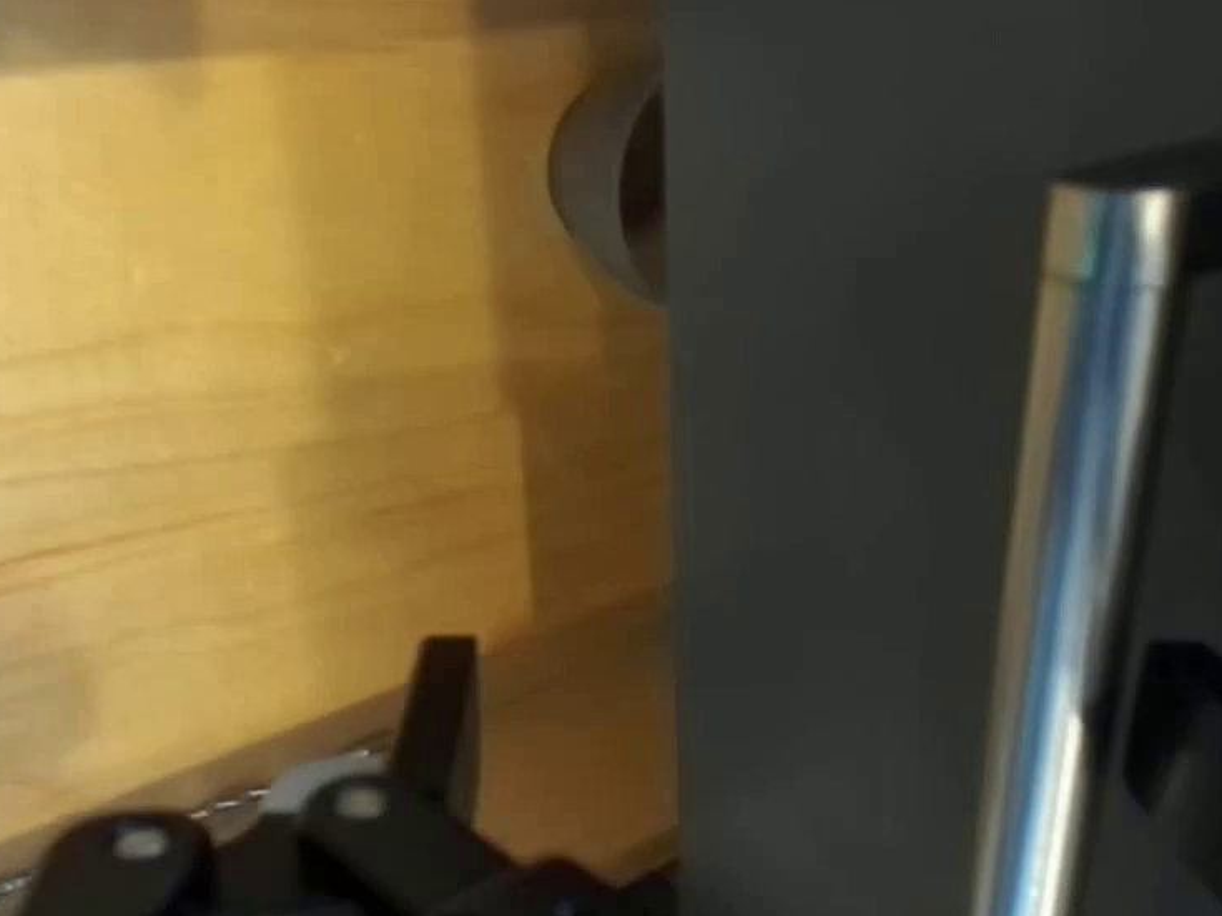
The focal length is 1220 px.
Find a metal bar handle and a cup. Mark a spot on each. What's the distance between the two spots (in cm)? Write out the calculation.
Metal bar handle: pixel (1071, 556), depth ≈ 14.3 cm
Cup: pixel (606, 180), depth ≈ 32.2 cm
Difference across the image ≈ 10.9 cm
Depth difference = 32.2 - 14.3 = 17.9 cm
Distance = √(difference across the image² + depth difference²) = √(10.9² + 17.9²) = 21.0 cm
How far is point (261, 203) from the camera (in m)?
0.312
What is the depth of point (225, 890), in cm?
11.0
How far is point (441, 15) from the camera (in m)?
0.322
